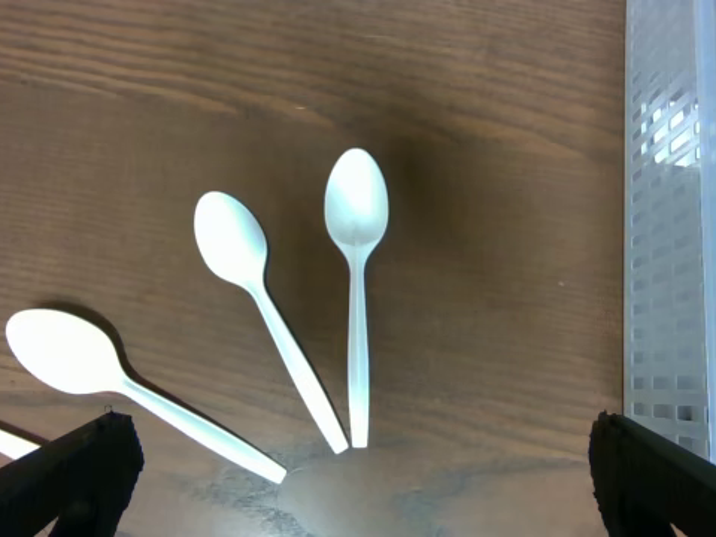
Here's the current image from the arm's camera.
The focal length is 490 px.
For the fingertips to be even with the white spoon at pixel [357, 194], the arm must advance 205 mm.
